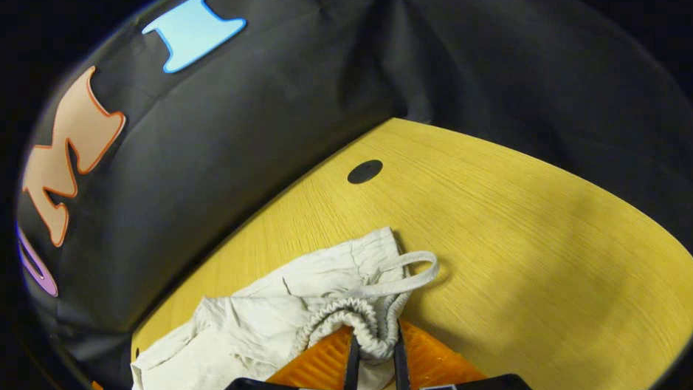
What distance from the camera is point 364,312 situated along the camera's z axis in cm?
12.2

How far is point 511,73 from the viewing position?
1.157 feet

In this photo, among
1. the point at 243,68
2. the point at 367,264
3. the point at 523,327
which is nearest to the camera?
the point at 523,327

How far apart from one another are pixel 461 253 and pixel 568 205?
0.123 metres

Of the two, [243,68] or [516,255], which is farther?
[243,68]

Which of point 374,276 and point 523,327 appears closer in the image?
point 523,327

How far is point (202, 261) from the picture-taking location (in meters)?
0.421

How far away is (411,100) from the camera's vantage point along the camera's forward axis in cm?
47.7

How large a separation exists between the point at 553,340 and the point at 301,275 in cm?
23.2

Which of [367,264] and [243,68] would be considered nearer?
[367,264]

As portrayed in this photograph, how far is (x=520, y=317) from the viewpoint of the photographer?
10.6 centimetres

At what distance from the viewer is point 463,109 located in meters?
0.520

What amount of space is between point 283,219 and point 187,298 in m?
0.286

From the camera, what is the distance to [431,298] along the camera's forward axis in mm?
156

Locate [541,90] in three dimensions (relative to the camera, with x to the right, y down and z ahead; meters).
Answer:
(0.378, -0.268, 0.312)

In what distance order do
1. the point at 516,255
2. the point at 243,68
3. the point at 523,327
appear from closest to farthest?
the point at 523,327
the point at 516,255
the point at 243,68

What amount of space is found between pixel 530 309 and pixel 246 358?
9.95 inches

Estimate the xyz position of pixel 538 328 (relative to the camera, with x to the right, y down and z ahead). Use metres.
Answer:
(0.125, 0.095, 0.091)

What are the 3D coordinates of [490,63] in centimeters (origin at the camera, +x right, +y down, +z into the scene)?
(29.9, -35.1, 37.7)

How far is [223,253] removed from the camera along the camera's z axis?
389mm

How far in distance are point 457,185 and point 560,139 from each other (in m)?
0.372

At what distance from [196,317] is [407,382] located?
0.308 m

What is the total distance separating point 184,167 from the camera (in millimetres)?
337
